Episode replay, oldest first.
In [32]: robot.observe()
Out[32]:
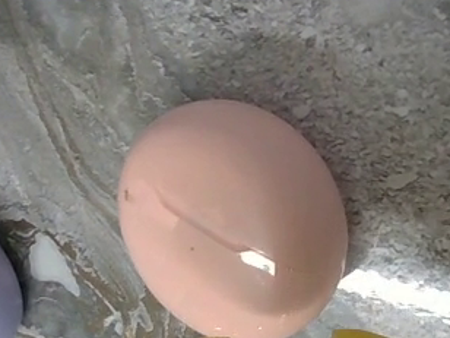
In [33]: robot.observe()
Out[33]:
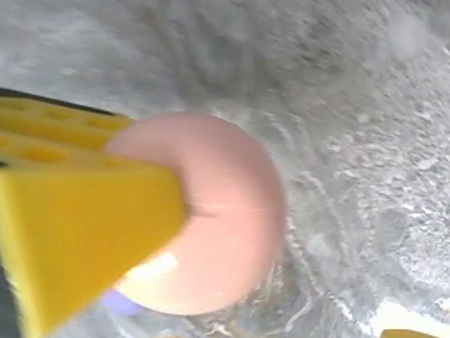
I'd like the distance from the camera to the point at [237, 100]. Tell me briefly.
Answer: 0.198 m.
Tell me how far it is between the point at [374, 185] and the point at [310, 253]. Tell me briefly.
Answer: roughly 0.037 m
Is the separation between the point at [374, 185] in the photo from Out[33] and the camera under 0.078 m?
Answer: no
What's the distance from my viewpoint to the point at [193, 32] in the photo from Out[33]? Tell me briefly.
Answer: It's roughly 0.208 m from the lens.
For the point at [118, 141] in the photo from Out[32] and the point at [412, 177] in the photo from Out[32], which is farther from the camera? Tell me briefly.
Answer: I think the point at [118, 141] in the photo from Out[32].
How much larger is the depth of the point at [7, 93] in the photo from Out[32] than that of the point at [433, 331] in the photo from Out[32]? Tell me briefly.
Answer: Approximately 0.054 m.
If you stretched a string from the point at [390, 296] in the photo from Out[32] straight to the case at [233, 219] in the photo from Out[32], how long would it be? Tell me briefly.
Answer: Around 0.037 m.
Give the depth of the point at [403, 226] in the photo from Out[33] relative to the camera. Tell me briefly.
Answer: Roughly 0.159 m from the viewpoint.
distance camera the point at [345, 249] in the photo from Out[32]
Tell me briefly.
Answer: Roughly 0.107 m from the viewpoint.
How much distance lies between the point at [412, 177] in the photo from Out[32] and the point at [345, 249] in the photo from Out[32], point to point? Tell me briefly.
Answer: I'd say 0.019 m.
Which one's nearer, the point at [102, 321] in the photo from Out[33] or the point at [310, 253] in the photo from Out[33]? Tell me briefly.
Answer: That's the point at [310, 253] in the photo from Out[33].
